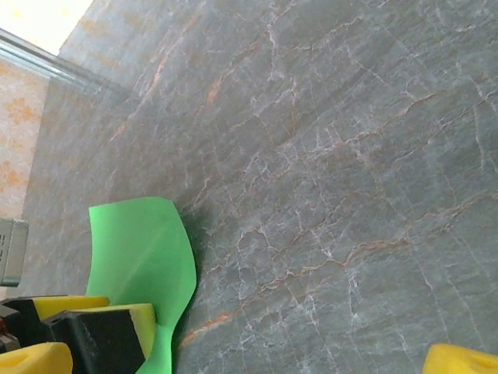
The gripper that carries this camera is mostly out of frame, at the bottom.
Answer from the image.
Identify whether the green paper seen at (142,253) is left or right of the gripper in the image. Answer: Going by the photo, left.
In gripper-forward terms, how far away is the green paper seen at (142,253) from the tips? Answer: Something like 0.199 metres.
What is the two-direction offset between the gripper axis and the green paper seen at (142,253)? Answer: The gripper should go 0.087 metres left and 0.087 metres down.
